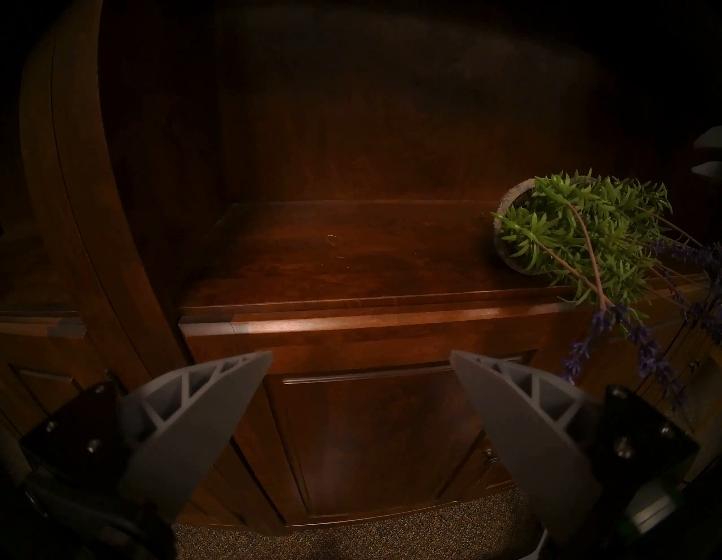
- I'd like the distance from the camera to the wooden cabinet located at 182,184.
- It's 10.0 in away.
